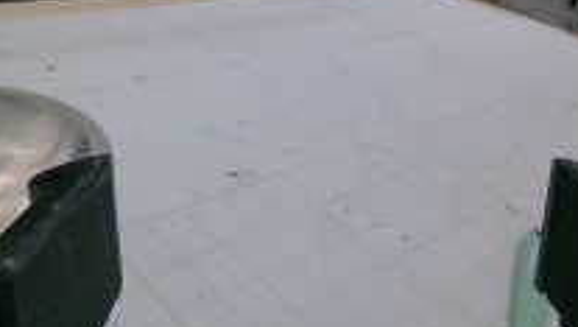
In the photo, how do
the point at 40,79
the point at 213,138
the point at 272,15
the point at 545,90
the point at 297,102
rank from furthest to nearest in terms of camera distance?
1. the point at 272,15
2. the point at 545,90
3. the point at 297,102
4. the point at 40,79
5. the point at 213,138

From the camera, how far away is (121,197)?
0.274m

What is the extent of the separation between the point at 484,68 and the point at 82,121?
0.342 meters

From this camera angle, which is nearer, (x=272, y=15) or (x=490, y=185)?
(x=490, y=185)

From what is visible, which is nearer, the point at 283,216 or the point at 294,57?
the point at 283,216

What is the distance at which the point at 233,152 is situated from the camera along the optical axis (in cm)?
32.5

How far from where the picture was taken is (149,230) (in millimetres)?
258

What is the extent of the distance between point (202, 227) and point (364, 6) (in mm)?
420

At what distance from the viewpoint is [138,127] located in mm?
331

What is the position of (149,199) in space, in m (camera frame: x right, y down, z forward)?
(-0.064, 0.017, 0.276)

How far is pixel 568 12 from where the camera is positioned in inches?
137.15

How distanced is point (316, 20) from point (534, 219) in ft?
0.985

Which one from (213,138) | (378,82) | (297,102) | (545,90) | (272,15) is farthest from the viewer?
(272,15)

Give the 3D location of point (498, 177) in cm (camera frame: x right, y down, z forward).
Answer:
(12.0, 0.8, 35.2)

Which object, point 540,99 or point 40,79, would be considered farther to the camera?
point 540,99

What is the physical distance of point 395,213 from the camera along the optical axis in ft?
0.988

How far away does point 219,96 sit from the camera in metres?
0.383

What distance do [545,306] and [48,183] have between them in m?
0.223

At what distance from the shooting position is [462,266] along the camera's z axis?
273mm

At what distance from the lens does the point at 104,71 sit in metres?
0.387

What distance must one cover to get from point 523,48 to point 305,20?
0.213m

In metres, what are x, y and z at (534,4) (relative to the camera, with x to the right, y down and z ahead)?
(1.394, -0.905, 3.481)
